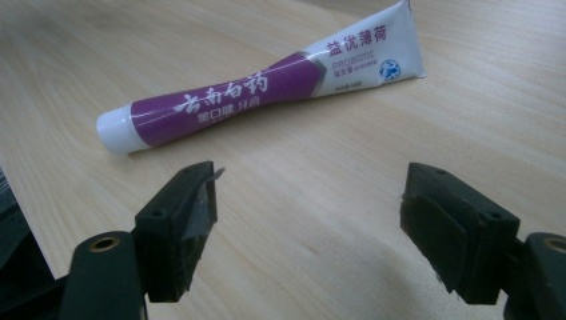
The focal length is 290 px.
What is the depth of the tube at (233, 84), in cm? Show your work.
Physical span: about 19.4 cm
Edges: (97, 120), (417, 37)
Span in pixels = sqrt((417 - 97)^2 + (120 - 37)^2) = 331 px
Distance from the camera = focal length * physical span / span in pixels = 290 * 19.4 / 331 = 17.0 cm
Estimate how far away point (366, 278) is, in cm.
12.5
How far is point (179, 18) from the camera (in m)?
0.28
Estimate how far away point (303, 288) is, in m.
0.13
